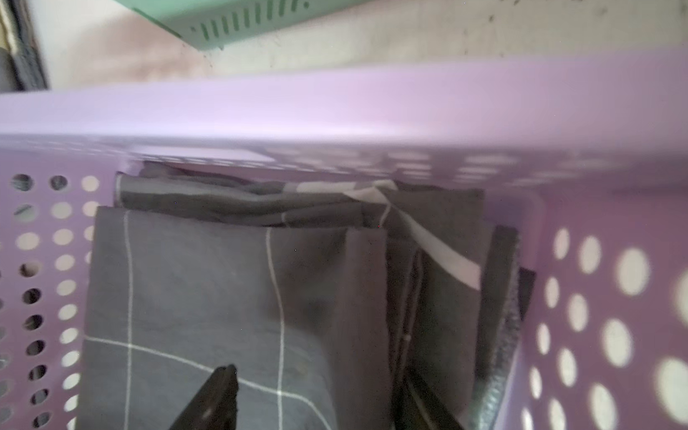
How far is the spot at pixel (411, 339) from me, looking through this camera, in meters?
0.094 m.

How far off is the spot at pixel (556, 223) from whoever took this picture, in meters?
0.099 m.

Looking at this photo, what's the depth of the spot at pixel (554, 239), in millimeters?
99 mm.

